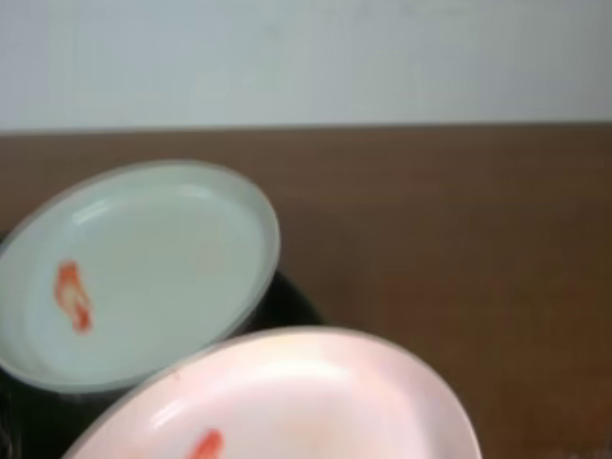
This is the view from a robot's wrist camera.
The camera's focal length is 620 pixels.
Q1. From this vantage point, how far off is point [469, 371]? In centimetres, please. No need to be exact. Say it as you would aloud.
A1. thirty-four centimetres

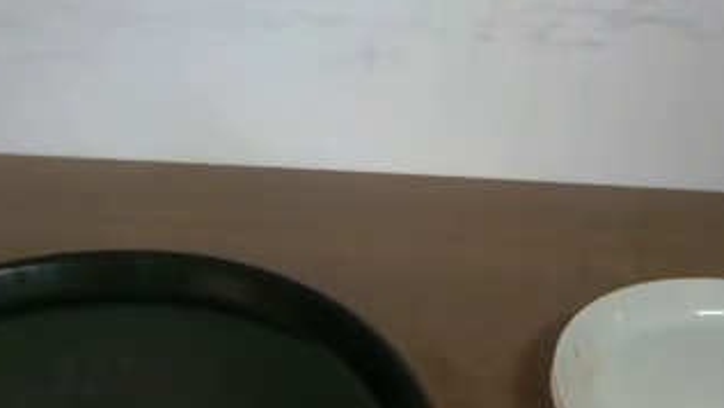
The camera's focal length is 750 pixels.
Q2. From this vantage point, how far off is point [140, 8]? In centimetres, please. No need to be exact. Say it as you would aloud.
A2. sixty centimetres

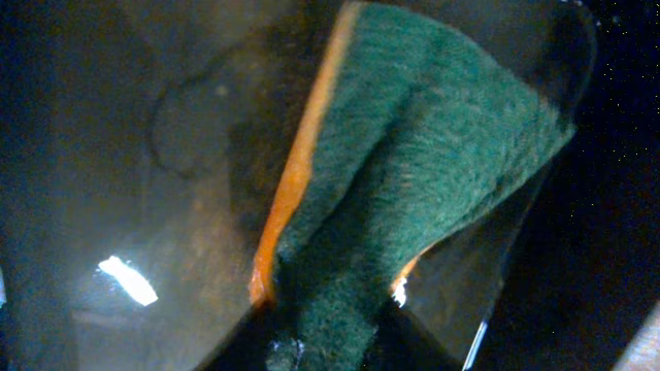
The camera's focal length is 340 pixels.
Q3. From this vantage point, how far off is point [532, 278]? In centimetres, please. No need to be exact. Say it as you would aloud.
A3. ten centimetres

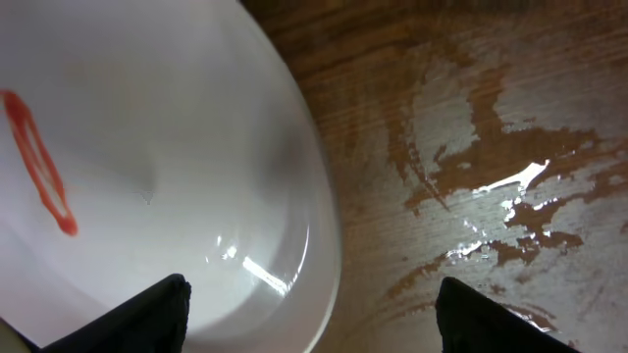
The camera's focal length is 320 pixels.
Q4. From this vantage point, how far off is point [380, 68]? In centimetres, please. No need to be exact. Say it as you would aloud.
A4. thirteen centimetres

